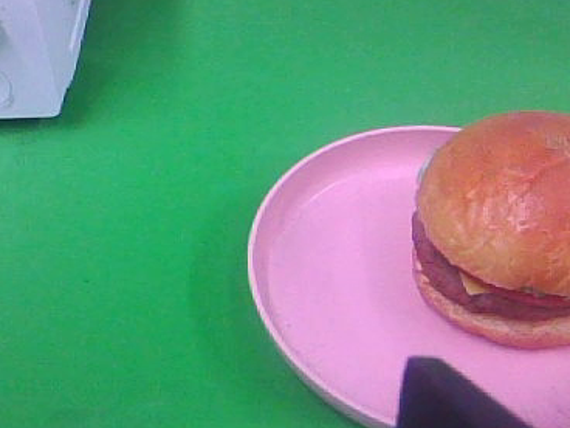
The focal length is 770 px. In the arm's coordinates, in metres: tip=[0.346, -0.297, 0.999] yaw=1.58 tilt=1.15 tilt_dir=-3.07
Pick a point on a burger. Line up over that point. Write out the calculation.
Burger: at (533, 222)
Spot straight below the gripper: below the image
Error right in the image ≈ 0.131 m
Error up in the image ≈ 0.160 m
Image right, in the arm's axes = (cos(yaw), sin(yaw)) = (cos(1.58), sin(1.58)) = (-0.009, 1.000)
Image up, in the arm's axes = (-sin(yaw), cos(yaw)) = (-1.000, -0.009)
Move = error right · image right + error up · image up = 0.131 · (-0.009, 1.000) + 0.160 · (-1.000, -0.009) = (-0.161, 0.130) m
New position = tip + move = (0.346, -0.297) + (-0.161, 0.130) = (0.185, -0.167) m
Distance to move = √((-0.161)² + 0.130²) = 0.207 m
Lined up to begin with (within 0.02 m)? 0.207 ≥ 0.02, so no
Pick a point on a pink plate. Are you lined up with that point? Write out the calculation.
Pink plate: at (339, 292)
Spot straight below the gripper: below the image
Error right in the image ≈ 0.058 m
Error up in the image ≈ 0.196 m
Image right, in the arm's axes = (cos(yaw), sin(yaw)) = (cos(1.58), sin(1.58)) = (-0.009, 1.000)
Image up, in the arm's axes = (-sin(yaw), cos(yaw)) = (-1.000, -0.009)
Move = error right · image right + error up · image up = 0.058 · (-0.009, 1.000) + 0.196 · (-1.000, -0.009) = (-0.197, 0.056) m
New position = tip + move = (0.346, -0.297) + (-0.197, 0.056) = (0.149, -0.241) m
Distance to move = √((-0.197)² + 0.056²) = 0.205 m
Lined up (within 0.02 m)? 0.205 ≥ 0.02, so no
